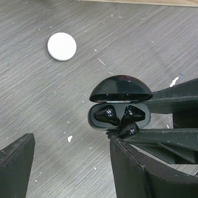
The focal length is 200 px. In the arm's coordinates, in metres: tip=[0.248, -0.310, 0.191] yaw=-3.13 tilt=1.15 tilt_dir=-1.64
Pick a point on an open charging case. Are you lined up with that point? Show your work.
Open charging case: pixel (119, 102)
Going straight down, the gripper lands at: (50, 154)
Error right in the image ~ 0.034 m
Error up in the image ~ 0.027 m
Image right, in the arm's axes = (cos(yaw), sin(yaw)) = (cos(-3.13), sin(-3.13)) = (-1.000, -0.012)
Image up, in the arm's axes = (-sin(yaw), cos(yaw)) = (0.012, -1.000)
Move = error right * image right + error up * image up = 0.034 * (-1.000, -0.012) + 0.027 * (0.012, -1.000) = (-0.034, -0.027) m
Goal = tip + move = (0.248, -0.310) + (-0.034, -0.027) = (0.214, -0.337) m
Distance to move = sqrt((-0.034)**2 + (-0.027)**2) = 0.043 m
Lined up (within 0.02 m)? 0.043 >= 0.02, so no
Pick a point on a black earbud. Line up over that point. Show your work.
Black earbud: pixel (128, 129)
Going straight down, the gripper lands at: (50, 154)
Error right in the image ~ 0.042 m
Error up in the image ~ 0.007 m
Image right, in the arm's axes = (cos(yaw), sin(yaw)) = (cos(-3.13), sin(-3.13)) = (-1.000, -0.012)
Image up, in the arm's axes = (-sin(yaw), cos(yaw)) = (0.012, -1.000)
Move = error right * image right + error up * image up = 0.042 * (-1.000, -0.012) + 0.007 * (0.012, -1.000) = (-0.042, -0.008) m
Goal = tip + move = (0.248, -0.310) + (-0.042, -0.008) = (0.206, -0.318) m
Distance to move = sqrt((-0.042)**2 + (-0.008)**2) = 0.043 m
Lined up already (within 0.02 m)? 0.043 >= 0.02, so no
